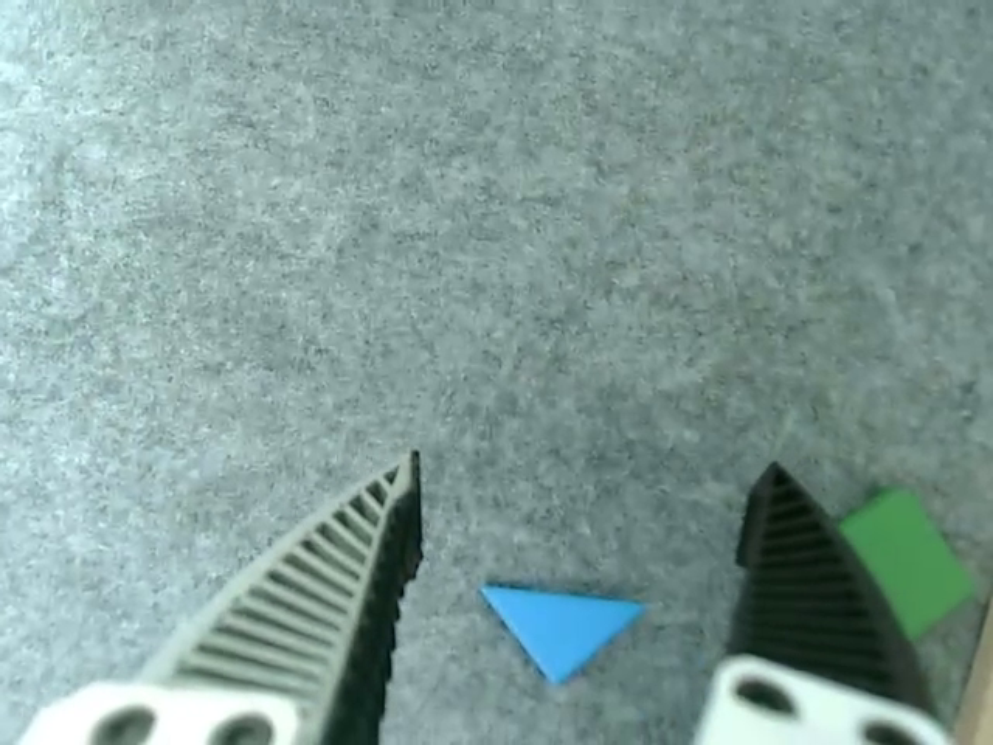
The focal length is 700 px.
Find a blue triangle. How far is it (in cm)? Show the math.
Position in the image: (562, 626)
Edge pixels: (552, 682), (563, 594)
Span in pixels = sqrt((563 - 552)**2 + (682 - 594)**2) = 89 px
Physical span ~ 2.1 cm
Depth = focal length * physical span / span in pixels = 700 * 2.1 / 89 = 16.5 cm
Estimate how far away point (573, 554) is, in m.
0.19
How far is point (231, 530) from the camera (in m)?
0.18
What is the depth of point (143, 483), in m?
0.18
